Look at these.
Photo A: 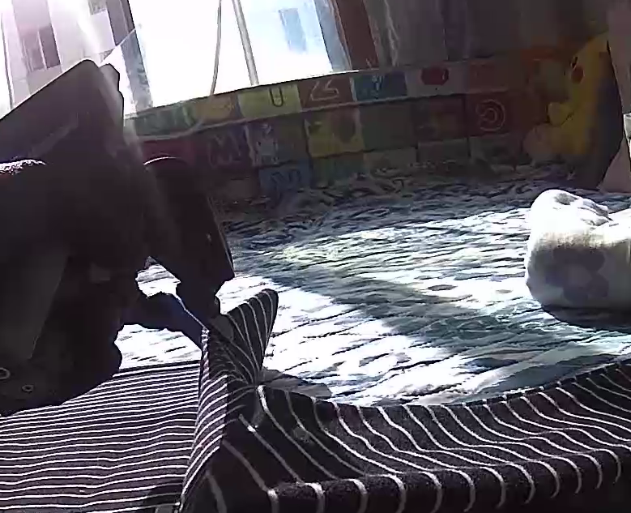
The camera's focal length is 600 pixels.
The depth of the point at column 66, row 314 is 0.23 m.
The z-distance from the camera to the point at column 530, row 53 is 1.86 m.
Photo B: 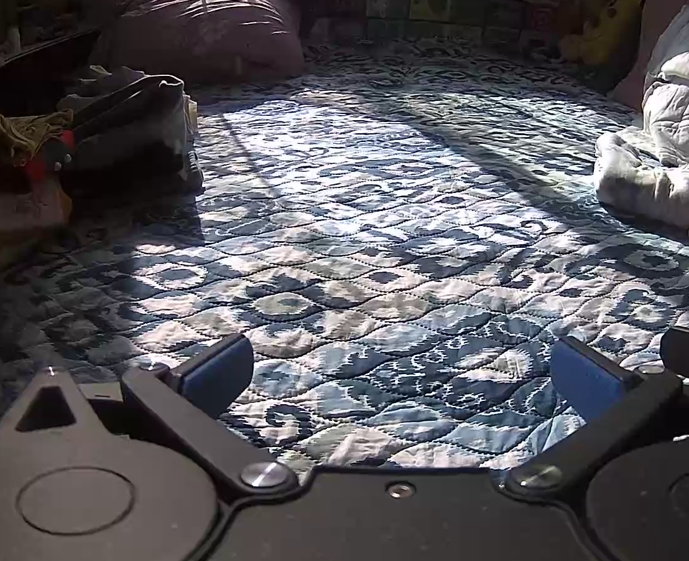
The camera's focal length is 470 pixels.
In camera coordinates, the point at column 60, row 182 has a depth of 0.58 m.
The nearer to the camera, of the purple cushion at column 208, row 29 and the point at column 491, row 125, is the point at column 491, row 125.
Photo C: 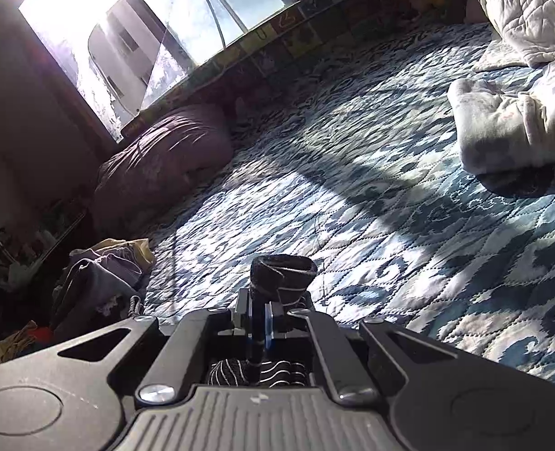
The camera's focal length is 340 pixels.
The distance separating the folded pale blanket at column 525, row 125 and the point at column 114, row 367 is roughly 0.44 m.
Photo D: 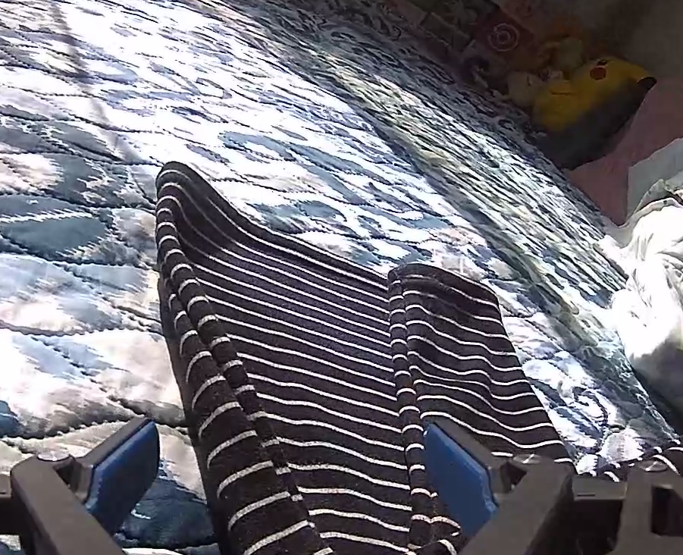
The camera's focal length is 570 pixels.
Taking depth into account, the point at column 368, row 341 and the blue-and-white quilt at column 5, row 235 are 0.19 m apart.
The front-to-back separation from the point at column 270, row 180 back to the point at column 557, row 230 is 0.45 m.
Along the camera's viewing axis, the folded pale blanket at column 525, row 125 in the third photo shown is 0.31 m out.
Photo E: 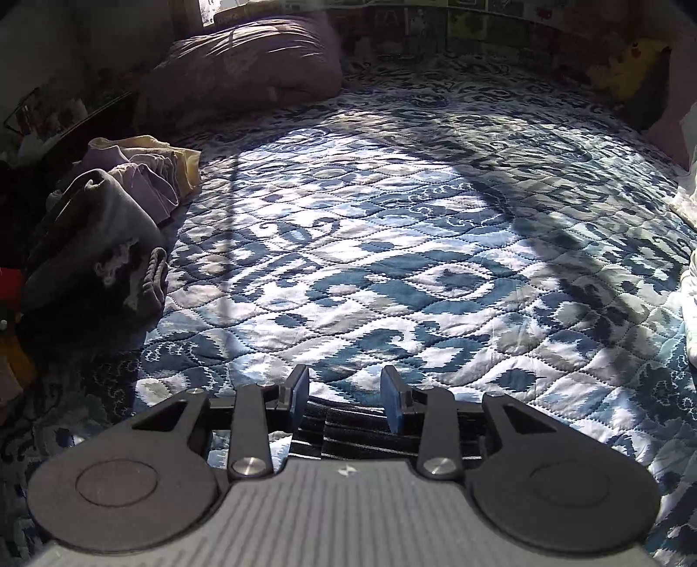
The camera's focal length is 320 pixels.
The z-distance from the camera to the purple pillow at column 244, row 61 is 0.76 m.
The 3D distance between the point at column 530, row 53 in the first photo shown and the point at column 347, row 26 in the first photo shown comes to 0.61 m.
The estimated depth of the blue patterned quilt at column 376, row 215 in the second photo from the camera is 0.64 m.
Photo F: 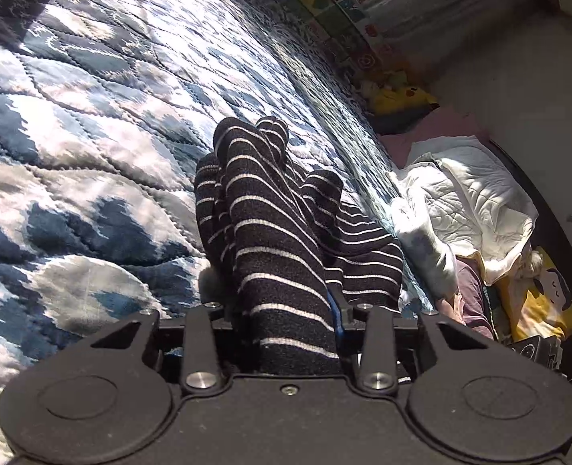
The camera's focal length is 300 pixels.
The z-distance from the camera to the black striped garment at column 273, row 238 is 0.12 m.
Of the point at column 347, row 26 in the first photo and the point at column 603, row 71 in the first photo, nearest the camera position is the point at column 603, row 71 in the first photo.
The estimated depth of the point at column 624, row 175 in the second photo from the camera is 0.63 m.
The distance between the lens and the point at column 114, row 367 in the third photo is 0.06 m.
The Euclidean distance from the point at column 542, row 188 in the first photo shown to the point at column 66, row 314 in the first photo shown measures 1.49 m.
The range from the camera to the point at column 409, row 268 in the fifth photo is 0.35 m.
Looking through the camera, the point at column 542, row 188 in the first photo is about 1.52 m away.
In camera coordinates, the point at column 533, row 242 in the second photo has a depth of 0.58 m.
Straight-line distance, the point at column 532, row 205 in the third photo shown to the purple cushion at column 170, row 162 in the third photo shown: 1.26 m.
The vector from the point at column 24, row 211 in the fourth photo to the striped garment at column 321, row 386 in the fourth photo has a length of 0.16 m.
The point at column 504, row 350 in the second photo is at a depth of 0.43 m.
